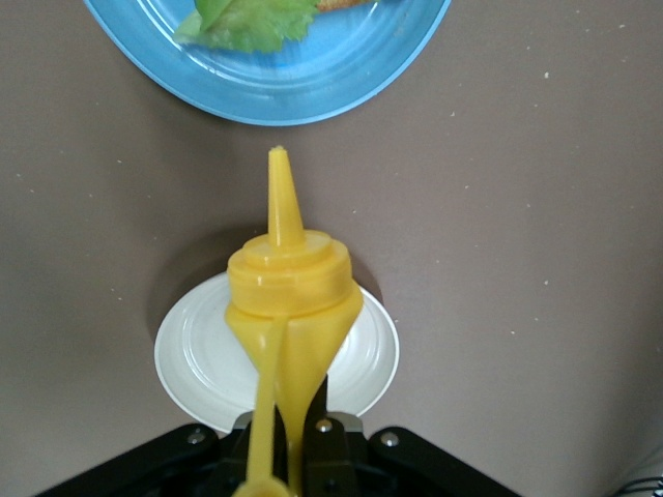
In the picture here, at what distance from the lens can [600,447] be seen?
492mm

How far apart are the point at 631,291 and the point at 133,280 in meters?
0.433

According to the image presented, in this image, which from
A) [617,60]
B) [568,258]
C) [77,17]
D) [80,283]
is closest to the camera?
[77,17]

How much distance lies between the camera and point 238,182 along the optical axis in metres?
0.278

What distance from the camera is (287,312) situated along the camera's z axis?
0.121 m

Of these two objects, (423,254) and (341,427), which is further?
(423,254)

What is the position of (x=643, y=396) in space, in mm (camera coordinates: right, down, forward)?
(349, 165, 448)

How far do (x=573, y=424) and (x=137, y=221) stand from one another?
50.7cm

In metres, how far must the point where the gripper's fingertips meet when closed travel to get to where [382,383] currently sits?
0.209

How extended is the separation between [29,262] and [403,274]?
0.284 meters

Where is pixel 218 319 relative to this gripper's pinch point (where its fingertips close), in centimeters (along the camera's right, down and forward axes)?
(-8.3, -0.4, 16.1)

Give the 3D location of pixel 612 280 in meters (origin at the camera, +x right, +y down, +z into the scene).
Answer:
(0.250, 0.027, 0.357)

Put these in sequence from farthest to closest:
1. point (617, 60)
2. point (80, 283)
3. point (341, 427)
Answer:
1. point (80, 283)
2. point (617, 60)
3. point (341, 427)

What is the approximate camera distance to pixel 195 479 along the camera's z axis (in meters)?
0.105

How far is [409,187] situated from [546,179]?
105mm

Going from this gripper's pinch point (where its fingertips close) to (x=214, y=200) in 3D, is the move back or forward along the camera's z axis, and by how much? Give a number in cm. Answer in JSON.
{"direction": "forward", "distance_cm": 11.8}

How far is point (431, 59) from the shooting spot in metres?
0.251

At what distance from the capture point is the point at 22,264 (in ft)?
0.955

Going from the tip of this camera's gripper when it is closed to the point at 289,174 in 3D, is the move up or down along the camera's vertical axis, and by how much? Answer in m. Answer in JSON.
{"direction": "up", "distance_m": 0.109}

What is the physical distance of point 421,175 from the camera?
11.37 inches

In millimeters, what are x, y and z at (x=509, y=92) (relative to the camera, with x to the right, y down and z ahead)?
(117, -105, 265)

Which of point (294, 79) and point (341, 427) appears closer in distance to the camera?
point (341, 427)

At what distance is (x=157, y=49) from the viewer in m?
0.218

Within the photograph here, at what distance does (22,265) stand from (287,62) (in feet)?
0.793

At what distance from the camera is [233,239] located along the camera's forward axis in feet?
0.980

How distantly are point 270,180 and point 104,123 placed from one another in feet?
0.365

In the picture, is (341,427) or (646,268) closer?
(341,427)
